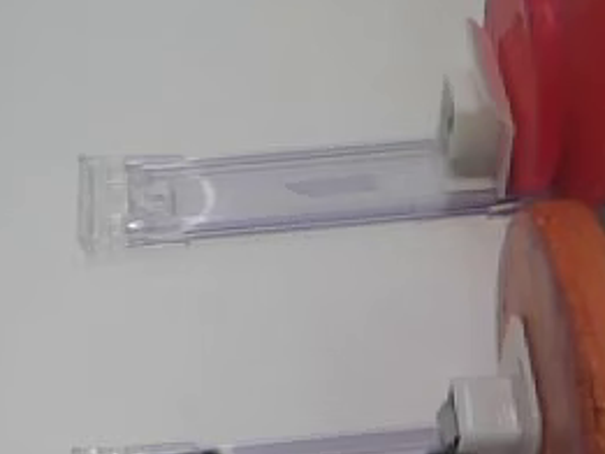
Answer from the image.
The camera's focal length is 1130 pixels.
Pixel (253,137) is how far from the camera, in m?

It's 0.427 m away.

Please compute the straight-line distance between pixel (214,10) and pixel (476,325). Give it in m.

I get 0.183 m.

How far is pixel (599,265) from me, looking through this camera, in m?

Roughly 0.262 m.

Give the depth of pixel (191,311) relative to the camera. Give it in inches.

The depth is 15.1 in.

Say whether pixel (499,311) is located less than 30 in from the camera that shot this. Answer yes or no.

yes

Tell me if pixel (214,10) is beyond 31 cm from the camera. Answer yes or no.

yes

